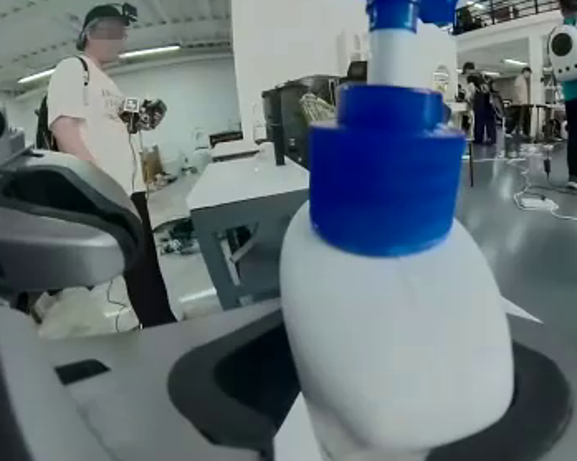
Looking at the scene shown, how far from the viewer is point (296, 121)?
2.42m

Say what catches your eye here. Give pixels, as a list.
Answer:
- white pump bottle (397, 318)

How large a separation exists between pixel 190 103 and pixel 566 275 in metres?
6.72

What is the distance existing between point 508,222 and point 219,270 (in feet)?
4.96

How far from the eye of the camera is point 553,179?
141.4cm

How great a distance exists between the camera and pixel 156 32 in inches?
151.97

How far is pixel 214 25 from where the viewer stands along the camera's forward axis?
3.91 metres

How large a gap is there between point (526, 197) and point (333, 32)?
3.38 metres

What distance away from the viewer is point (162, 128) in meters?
5.62

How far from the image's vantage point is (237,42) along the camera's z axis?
2.25 meters

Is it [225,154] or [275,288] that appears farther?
[225,154]

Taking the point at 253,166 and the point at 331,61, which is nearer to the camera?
the point at 253,166

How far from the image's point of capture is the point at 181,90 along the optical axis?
5316 millimetres

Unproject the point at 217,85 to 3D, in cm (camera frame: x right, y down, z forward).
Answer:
(-182.5, -325.3, 539.4)

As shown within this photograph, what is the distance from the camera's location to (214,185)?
963 millimetres

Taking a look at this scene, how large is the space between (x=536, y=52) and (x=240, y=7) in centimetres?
582.1

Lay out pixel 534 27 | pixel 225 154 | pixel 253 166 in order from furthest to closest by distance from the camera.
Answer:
1. pixel 534 27
2. pixel 225 154
3. pixel 253 166

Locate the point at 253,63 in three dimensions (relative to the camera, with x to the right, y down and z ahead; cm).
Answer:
(-47.5, -176.6, 243.0)
